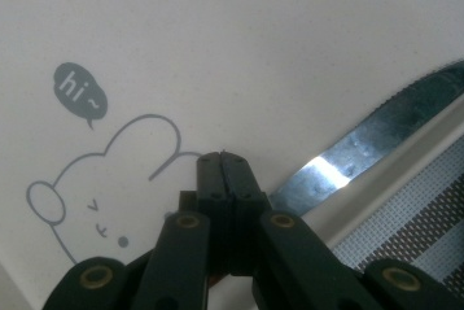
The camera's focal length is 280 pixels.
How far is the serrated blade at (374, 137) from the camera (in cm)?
10.0
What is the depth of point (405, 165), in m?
0.10
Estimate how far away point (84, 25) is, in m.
0.13
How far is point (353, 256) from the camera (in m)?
0.11
